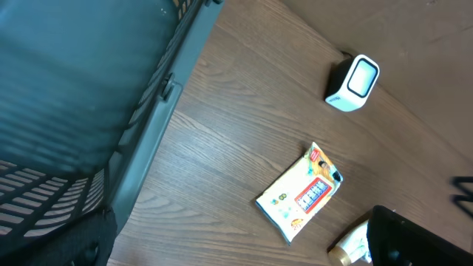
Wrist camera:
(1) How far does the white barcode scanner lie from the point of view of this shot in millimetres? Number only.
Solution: 575
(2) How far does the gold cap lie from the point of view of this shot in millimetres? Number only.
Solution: 570
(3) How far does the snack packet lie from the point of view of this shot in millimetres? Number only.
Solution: 532
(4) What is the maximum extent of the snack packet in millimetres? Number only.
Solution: 199
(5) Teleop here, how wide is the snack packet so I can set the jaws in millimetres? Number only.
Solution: 107
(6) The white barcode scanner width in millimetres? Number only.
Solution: 106
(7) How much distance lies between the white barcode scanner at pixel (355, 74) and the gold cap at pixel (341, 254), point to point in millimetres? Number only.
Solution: 434
